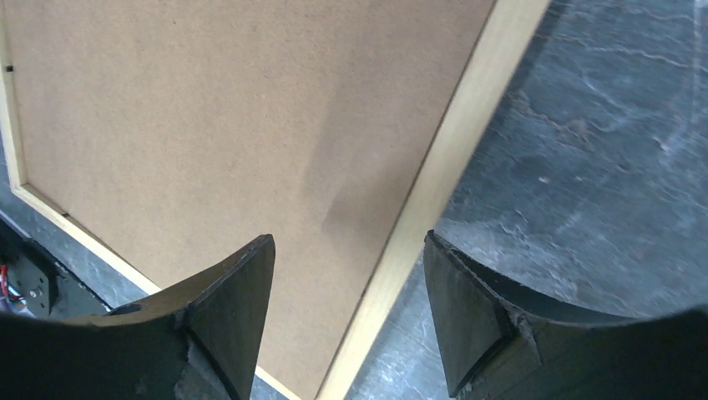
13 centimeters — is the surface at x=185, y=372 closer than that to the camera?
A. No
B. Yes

B

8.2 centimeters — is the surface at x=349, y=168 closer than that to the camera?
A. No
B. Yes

A

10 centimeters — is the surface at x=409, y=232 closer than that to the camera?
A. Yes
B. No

B

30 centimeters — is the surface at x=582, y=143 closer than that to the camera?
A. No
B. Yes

B

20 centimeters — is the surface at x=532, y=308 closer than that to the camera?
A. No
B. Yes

B

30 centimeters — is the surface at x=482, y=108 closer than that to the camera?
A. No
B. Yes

B

